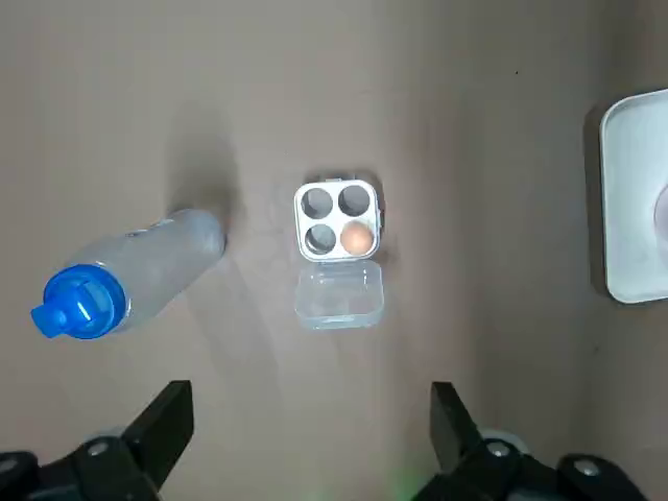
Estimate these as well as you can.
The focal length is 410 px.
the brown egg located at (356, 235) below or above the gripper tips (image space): above
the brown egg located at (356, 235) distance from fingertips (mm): 361
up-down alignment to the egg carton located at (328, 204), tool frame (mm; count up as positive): 71
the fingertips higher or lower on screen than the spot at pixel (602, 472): higher
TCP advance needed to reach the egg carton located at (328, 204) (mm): 381
